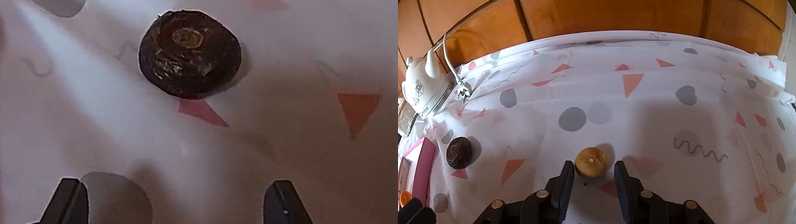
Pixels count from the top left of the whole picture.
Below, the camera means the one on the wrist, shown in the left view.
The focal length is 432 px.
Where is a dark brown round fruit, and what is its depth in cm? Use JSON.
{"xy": [190, 52], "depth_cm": 18.2}
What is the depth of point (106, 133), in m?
0.173
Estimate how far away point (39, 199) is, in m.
0.151
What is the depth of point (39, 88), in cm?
18.2
